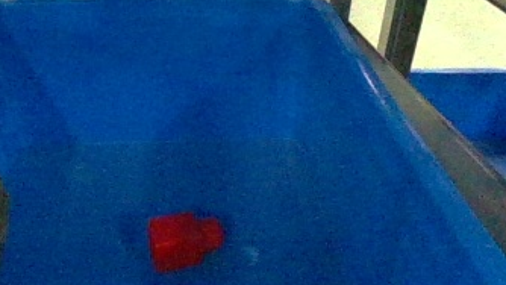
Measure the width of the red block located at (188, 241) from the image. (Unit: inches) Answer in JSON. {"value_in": 1.7}
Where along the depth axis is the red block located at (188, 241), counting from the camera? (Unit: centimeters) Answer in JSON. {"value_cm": 48.7}
